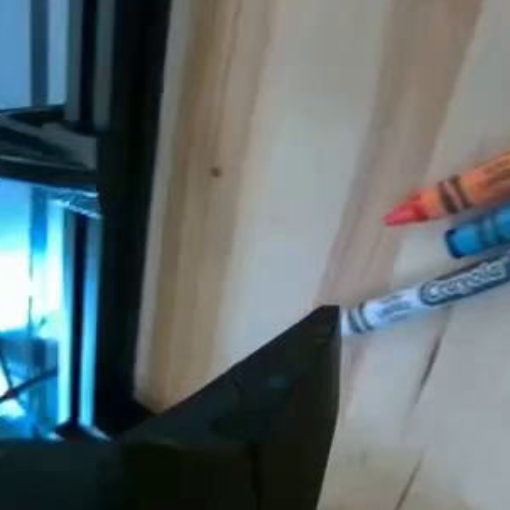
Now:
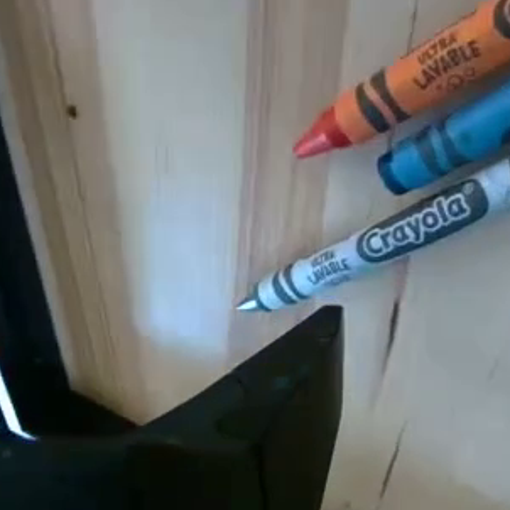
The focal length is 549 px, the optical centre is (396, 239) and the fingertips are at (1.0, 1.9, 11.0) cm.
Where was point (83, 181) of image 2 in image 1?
[207, 224]
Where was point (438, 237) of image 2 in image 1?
[479, 290]
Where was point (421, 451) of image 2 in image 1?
[436, 478]
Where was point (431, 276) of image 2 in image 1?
[469, 322]
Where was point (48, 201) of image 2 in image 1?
[172, 236]
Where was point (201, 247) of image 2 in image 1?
[291, 284]
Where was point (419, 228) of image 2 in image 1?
[467, 283]
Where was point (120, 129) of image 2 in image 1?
[251, 190]
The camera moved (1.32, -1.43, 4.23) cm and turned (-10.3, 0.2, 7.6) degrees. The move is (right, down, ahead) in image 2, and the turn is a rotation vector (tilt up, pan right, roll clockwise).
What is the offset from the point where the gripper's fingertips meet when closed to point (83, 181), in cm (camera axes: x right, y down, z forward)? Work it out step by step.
Same point in image 1: (207, 224)
Lens distortion: small
Without the rotation = (207, 224) rotated by (10.3, -0.2, -7.6) degrees = (195, 150)
Parallax in x = 195 - 83 = 112 px
Pixels from centre = 195 - 396 = -201 px
Depth = (focal length × move right - pixels from centre × move ahead) / parallax = (549 × 1.32 - (-201) × 4.23) / 112 = (724.68 - (-850.23)) / 112 = 1574.91 / 112 = 14.1 cm
Right of the camera = (x - centre x) × depth / focal length = (83 - 396) × 14.1 / 549 = -8.0 cm
Down from the camera = (y - centre y) × depth / focal length = (181 - 239) × 14.1 / 549 = -1.5 cm
From the fingertips = (right, down, depth) - fingertips = (-8.0, -1.5, 14.1) - (1.0, 1.9, 11.0) = (-9.0, -3.4, 3.1) cm
Would closing now pinch that exact spot? no
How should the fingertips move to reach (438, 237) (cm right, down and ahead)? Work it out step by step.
Same point in image 1: (479, 290)
Lens distortion: small
Without the rotation = (479, 290) rotated by (10.3, -0.2, -7.6) degrees = (477, 180)
Parallax in y = 180 - 237 = -57 px
Pixels from centre = 180 - 239 = -59 px
Depth = (focal length × move down - pixels from centre × move ahead) / parallax = (549 × (-1.43) - (-59) × 4.23) / (-57) = (-785.07 - (-249.57)) / (-57) = -535.5 / (-57) = 9.4 cm
Right of the camera = (x - centre x) × depth / focal length = (438 - 396) × 9.4 / 549 = 0.7 cm
Down from the camera = (y - centre y) × depth / focal length = (237 - 239) × 9.4 / 549 = 0.0 cm
From the fingertips = (right, down, depth) - fingertips = (0.7, 0.0, 9.4) - (1.0, 1.9, 11.0) = (-0.3, -1.9, -1.6) cm
Would closing now pinch that exact spot? no
